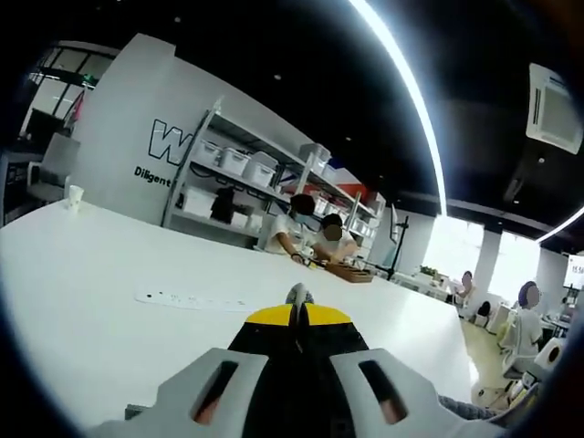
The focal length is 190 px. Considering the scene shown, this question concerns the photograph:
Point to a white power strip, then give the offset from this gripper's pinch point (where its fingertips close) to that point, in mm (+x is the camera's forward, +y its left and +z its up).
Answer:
(196, 299), offset (233, 214, -128)

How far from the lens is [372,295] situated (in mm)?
947

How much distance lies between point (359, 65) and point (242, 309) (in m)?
2.36

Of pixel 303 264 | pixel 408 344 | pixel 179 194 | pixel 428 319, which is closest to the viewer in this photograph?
pixel 408 344

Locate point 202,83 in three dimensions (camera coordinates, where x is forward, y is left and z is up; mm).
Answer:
(1921, 1267, 1834)

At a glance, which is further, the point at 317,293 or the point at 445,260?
the point at 445,260

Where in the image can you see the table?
(100,274)

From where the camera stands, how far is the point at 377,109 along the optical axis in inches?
84.92

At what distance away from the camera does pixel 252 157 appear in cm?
221.1

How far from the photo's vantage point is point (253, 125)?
262.0cm

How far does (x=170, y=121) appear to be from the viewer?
1818mm

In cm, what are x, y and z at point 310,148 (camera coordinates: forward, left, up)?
(285.1, -23.9, 108.6)

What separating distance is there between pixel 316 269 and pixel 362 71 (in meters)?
2.12

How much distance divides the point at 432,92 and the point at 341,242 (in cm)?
212.7

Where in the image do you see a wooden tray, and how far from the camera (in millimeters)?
(351, 272), 1226 millimeters

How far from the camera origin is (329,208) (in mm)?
3212

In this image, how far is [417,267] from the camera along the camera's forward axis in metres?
3.14

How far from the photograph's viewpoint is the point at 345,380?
4.5 centimetres

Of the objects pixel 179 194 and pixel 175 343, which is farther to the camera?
pixel 179 194

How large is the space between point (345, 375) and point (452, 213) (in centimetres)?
619.7
